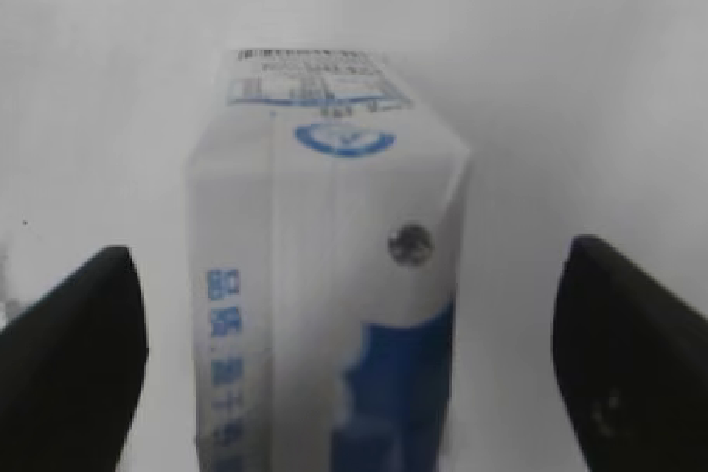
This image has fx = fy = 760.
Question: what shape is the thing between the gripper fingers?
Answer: Rectangular box

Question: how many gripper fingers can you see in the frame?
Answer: There are two, one on each side.

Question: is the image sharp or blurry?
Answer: Blurry, low detail

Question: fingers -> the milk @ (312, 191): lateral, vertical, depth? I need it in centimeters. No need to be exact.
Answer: left 1, then up 3, then back 2

